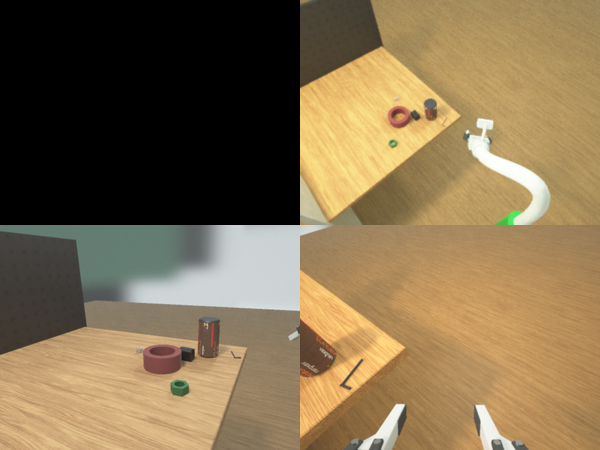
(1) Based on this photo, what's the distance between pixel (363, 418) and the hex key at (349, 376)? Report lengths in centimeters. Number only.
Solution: 70.7
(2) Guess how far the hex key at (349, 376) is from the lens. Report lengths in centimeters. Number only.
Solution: 25.8
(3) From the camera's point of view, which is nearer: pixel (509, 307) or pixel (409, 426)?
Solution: pixel (409, 426)
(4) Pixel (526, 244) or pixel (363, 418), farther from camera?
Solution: pixel (526, 244)
